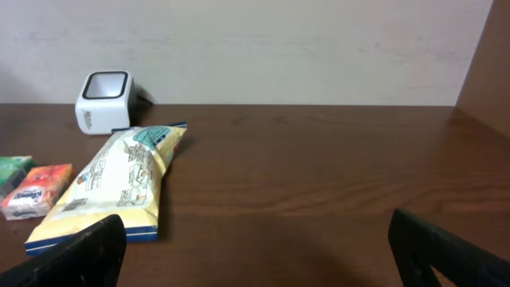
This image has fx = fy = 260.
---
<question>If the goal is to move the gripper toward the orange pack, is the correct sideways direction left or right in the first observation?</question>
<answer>Left.</answer>
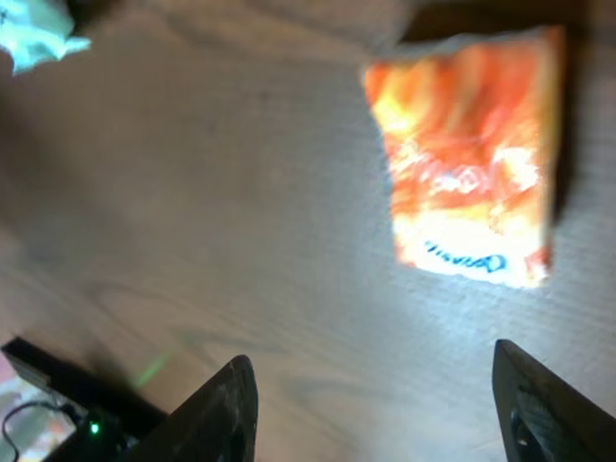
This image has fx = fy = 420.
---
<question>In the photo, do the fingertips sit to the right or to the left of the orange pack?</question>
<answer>Left.</answer>
